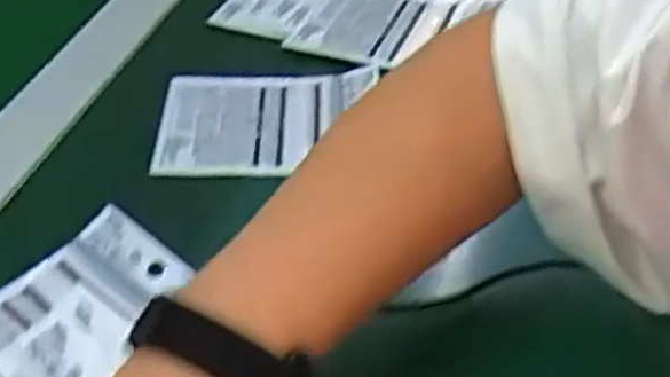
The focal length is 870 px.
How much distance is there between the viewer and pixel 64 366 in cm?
38.7

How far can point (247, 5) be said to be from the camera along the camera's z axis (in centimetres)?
65.4

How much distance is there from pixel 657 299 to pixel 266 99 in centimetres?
28.1

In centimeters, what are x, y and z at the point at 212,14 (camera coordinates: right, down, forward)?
(-9.0, -12.7, 63.8)

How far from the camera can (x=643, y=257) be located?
367 millimetres

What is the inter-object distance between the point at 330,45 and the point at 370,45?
28mm

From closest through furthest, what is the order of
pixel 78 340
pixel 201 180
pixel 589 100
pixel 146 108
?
pixel 589 100 < pixel 78 340 < pixel 201 180 < pixel 146 108

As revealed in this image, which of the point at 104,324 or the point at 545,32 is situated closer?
the point at 545,32

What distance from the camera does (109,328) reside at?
1.308ft

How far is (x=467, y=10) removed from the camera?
643 millimetres

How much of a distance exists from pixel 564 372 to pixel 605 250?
0.212 ft

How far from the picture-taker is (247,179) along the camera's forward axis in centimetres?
50.7

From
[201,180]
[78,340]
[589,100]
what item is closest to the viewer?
[589,100]

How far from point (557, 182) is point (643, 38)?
0.06 metres

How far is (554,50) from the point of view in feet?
1.11

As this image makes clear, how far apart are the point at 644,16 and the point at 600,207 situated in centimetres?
7.6

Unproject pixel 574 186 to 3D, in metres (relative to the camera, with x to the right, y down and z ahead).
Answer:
(0.093, -0.001, 0.347)

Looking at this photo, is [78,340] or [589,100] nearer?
[589,100]

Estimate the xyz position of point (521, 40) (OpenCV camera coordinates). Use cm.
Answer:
(7.2, -5.7, 34.8)

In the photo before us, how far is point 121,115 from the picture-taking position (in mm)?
556

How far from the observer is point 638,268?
370 millimetres

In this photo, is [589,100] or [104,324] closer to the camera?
[589,100]

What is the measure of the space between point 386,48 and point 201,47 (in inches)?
5.08
